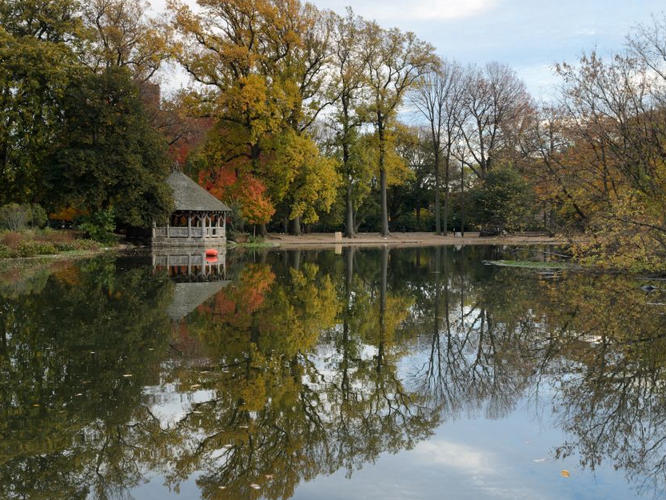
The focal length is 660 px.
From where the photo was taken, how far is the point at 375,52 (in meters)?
48.2

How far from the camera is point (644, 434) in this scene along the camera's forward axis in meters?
5.87

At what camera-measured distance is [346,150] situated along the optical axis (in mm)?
50274

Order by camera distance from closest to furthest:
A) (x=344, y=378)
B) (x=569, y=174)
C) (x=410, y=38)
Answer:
(x=344, y=378) → (x=569, y=174) → (x=410, y=38)

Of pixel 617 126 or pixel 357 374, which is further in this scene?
pixel 617 126

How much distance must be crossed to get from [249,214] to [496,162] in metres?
25.3

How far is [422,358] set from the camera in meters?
8.70

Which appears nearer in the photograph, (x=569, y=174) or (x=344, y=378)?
(x=344, y=378)

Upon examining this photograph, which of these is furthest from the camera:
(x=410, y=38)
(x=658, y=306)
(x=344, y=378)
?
(x=410, y=38)

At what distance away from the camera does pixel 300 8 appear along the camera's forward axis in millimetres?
43557

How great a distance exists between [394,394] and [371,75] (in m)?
45.2

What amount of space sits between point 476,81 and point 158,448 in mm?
55614

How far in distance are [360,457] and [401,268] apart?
19.4 meters

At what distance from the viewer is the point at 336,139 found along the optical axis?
5158 centimetres

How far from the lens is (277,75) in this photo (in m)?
43.8

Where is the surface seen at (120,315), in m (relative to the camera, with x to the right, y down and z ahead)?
(-3.82, 1.18, 11.56)

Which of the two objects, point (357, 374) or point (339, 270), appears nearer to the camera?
point (357, 374)

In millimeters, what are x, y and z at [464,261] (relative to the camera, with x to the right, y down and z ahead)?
(5672, 472, 29170)

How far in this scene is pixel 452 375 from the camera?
26.0 ft

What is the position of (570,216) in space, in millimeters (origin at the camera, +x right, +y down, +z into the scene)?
(8837, -1273, 25522)

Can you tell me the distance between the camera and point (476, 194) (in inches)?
2201

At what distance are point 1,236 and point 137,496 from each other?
80.2 ft

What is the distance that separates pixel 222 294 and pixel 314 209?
3860 centimetres
